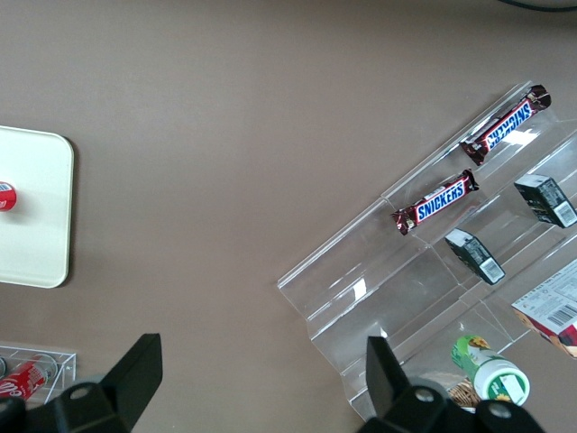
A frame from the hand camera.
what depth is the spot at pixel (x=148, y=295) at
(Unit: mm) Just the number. 619
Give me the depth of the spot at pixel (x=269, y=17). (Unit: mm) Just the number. 558
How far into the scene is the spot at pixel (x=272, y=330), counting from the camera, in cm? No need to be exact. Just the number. 62
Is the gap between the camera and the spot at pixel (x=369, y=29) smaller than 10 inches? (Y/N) N
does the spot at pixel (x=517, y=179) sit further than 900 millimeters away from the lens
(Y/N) N
